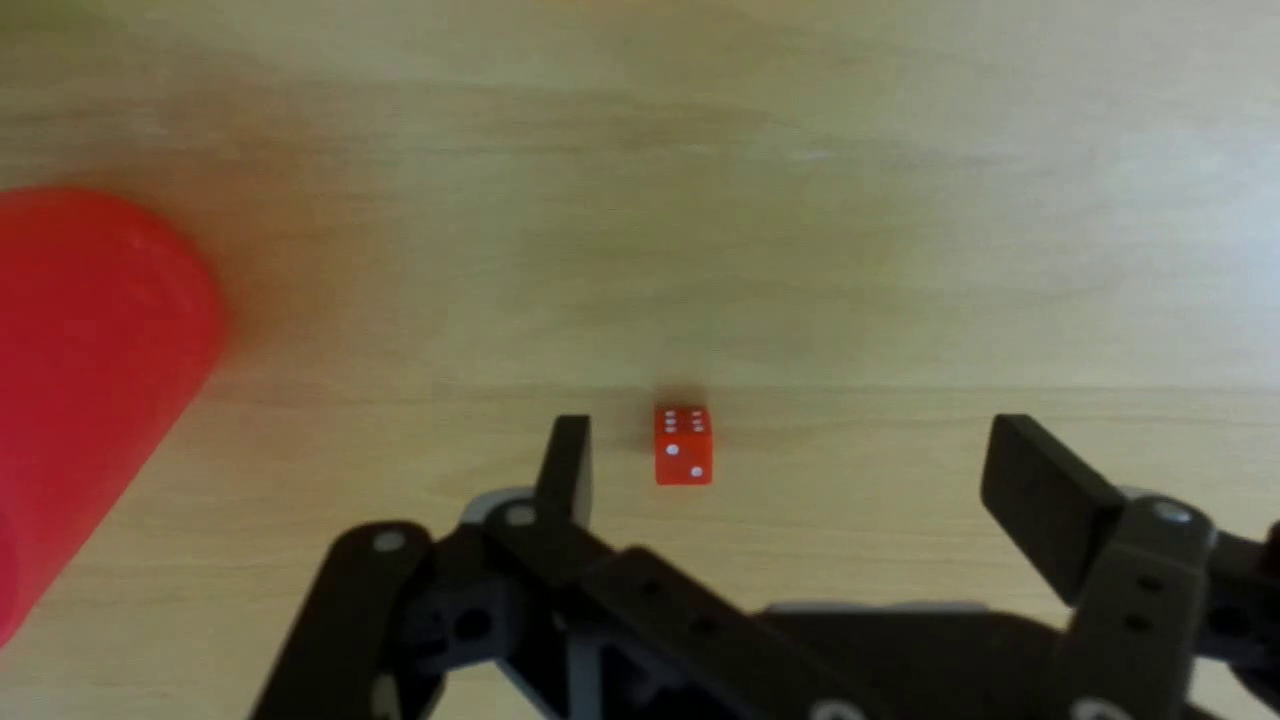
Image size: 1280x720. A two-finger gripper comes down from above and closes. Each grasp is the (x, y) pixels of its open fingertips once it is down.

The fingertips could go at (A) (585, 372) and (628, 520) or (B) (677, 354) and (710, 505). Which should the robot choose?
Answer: B

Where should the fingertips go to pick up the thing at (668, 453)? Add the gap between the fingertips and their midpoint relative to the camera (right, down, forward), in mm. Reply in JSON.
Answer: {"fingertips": [[615, 439], [746, 433]], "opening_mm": 36, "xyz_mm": [10, 20, 201]}

